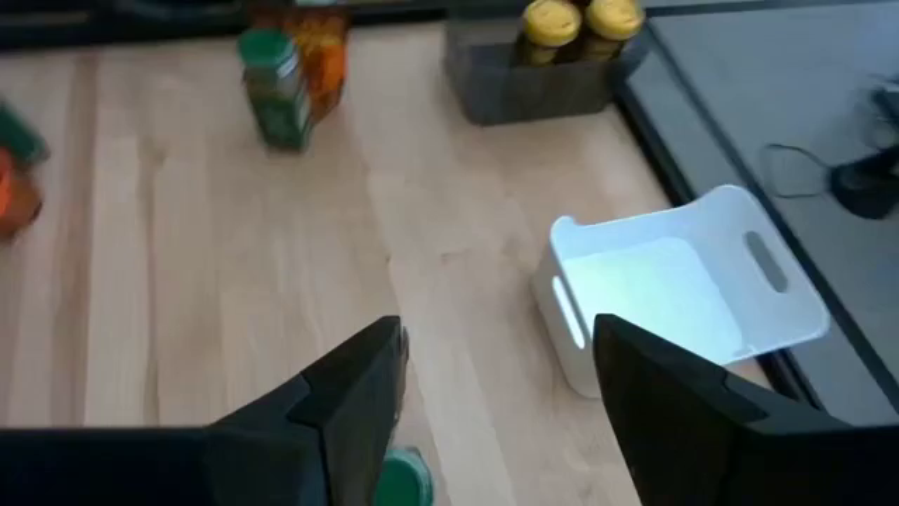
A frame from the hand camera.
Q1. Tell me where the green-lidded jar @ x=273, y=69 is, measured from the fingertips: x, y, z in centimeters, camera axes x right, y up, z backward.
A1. (-15.0, 16.3, -24.4)

